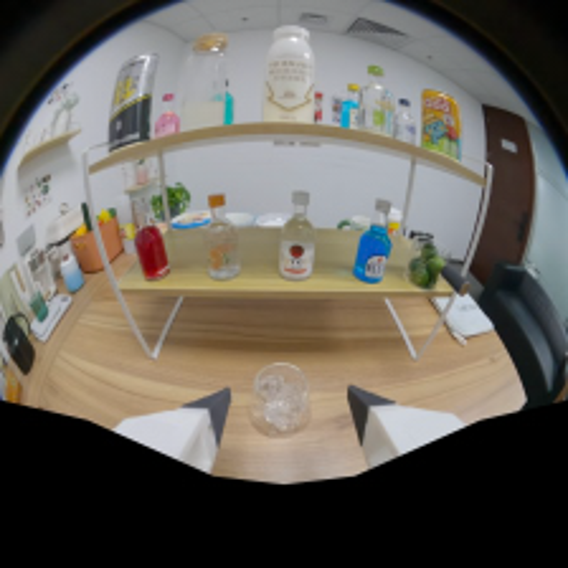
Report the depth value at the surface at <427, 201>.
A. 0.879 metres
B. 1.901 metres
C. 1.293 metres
B
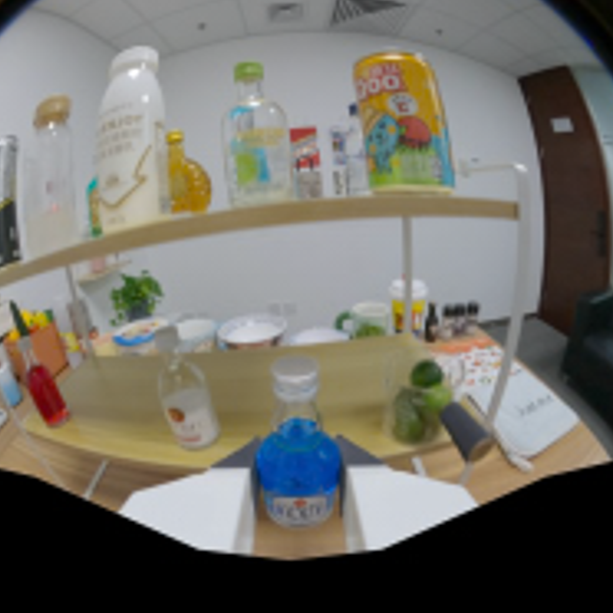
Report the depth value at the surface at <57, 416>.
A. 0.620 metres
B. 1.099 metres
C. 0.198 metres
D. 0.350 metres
C
